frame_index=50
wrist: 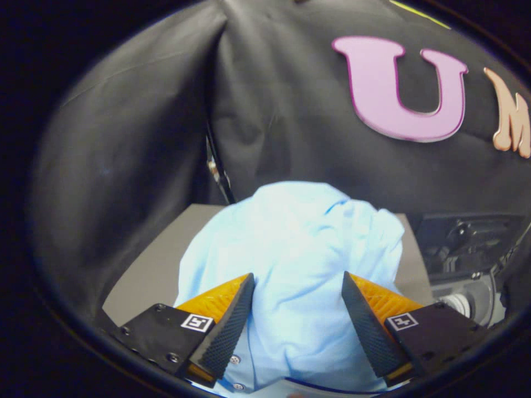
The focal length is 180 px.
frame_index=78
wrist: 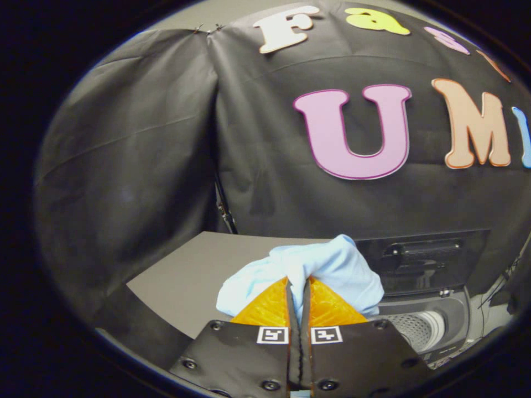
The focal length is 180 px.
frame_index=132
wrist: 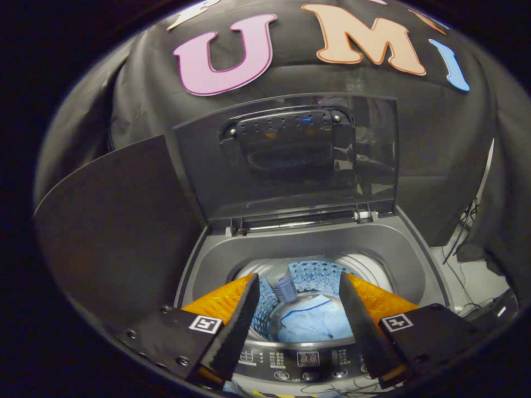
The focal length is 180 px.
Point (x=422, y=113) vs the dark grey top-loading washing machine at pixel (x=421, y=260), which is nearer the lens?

The dark grey top-loading washing machine at pixel (x=421, y=260).

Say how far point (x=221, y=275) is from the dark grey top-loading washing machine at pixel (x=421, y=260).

Roughly 0.318 metres.

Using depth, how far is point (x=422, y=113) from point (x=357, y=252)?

Roughly 0.461 metres.

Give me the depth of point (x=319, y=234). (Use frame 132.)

Roughly 0.287 metres.

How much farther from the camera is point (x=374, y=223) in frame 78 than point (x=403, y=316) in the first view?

0.414 metres.

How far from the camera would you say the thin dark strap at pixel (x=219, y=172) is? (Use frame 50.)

Roughly 0.439 metres.

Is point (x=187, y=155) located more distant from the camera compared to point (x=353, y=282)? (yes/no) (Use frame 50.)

Yes.

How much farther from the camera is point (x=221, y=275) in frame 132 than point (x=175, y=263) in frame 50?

0.072 metres.

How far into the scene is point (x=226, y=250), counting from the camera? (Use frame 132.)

Roughly 0.310 metres.

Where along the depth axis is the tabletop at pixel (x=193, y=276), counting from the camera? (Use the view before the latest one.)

Roughly 0.303 metres.

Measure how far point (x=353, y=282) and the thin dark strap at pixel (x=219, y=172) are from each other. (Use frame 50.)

Roughly 0.404 metres.

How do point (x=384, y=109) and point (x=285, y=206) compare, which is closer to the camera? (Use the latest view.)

Point (x=384, y=109).

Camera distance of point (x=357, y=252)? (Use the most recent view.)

Roughly 0.290 metres.

